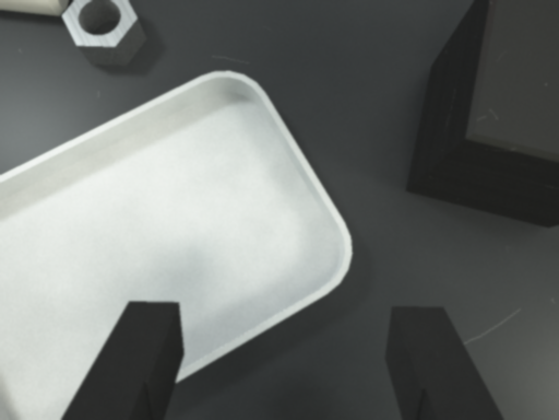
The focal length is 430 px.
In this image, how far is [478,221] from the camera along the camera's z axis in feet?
0.547

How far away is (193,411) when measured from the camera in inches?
5.91

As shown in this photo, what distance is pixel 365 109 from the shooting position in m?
0.176

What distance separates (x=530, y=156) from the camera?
0.116 meters

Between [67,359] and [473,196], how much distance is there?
0.509ft

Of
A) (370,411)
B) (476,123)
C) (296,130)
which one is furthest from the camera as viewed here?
(296,130)

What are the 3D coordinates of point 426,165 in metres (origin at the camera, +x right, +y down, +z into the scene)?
(0.050, -0.015, 0.147)

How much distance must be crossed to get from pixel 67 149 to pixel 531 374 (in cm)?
18.6

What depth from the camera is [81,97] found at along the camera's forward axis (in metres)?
0.176

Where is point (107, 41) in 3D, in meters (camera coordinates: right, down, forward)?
(-0.067, -0.065, 0.166)

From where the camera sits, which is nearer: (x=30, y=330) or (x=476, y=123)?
(x=476, y=123)

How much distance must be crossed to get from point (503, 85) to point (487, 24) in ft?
0.065

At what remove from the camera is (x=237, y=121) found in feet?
0.562

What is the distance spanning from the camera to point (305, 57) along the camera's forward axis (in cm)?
18.1

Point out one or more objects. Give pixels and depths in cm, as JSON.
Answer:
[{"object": "block", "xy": [495, 114], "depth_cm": 11.5}, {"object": "nut", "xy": [108, 45], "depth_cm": 16.6}, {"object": "tray", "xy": [159, 232], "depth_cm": 16.1}]

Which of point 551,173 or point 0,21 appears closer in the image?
point 551,173

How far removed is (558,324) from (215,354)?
12.6 centimetres

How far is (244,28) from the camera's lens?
0.184 metres
